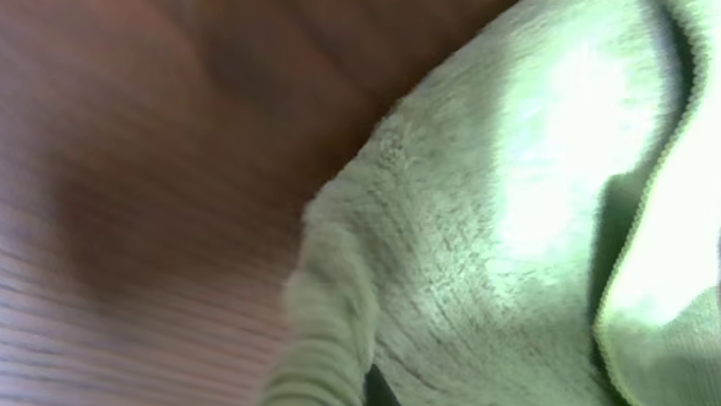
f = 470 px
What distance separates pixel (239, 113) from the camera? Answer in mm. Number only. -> 104
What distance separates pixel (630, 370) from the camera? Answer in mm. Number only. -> 183
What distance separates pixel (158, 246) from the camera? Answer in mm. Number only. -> 101
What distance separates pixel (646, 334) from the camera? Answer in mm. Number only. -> 189
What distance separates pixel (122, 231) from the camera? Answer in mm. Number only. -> 96
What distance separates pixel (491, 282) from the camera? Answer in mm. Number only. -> 148
